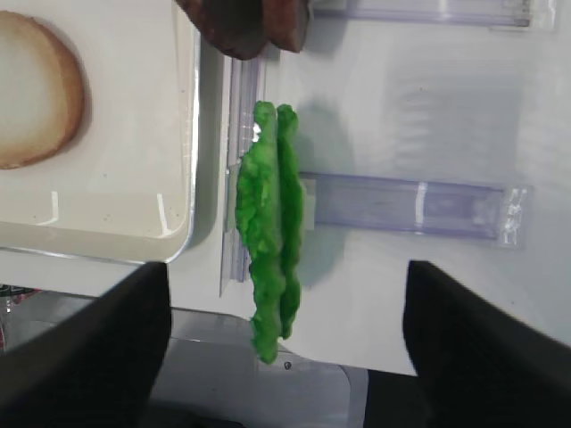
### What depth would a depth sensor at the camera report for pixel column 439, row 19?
25.1 cm

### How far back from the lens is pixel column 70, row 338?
7.9 cm

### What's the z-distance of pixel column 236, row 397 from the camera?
57.9 cm

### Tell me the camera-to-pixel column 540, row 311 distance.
27.6 cm

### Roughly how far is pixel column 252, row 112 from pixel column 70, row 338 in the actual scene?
21.1 cm

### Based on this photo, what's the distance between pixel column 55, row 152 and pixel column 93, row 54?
6.6 cm

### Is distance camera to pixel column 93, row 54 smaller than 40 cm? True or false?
true

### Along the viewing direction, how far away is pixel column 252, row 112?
27.4 cm

